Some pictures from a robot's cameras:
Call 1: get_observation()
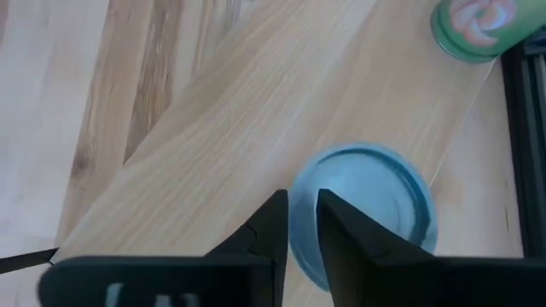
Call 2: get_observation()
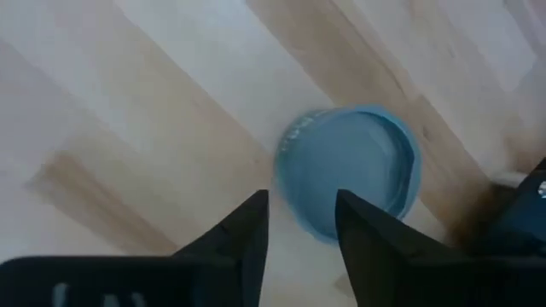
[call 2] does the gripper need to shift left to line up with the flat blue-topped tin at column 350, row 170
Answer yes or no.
no
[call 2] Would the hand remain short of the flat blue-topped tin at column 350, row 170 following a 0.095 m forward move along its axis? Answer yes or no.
no
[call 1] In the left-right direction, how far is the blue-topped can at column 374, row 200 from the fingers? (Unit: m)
right by 0.03
